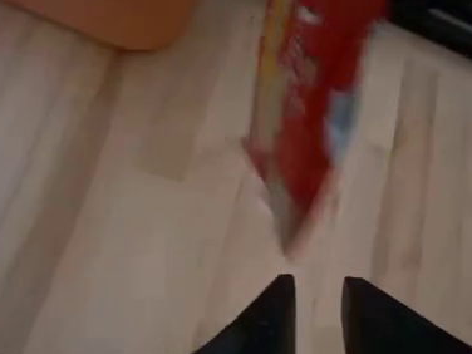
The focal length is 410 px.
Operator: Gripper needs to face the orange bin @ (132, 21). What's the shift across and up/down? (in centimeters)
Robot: left by 13.1 cm, then up by 9.7 cm
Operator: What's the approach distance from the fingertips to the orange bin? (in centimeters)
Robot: about 25.0 cm
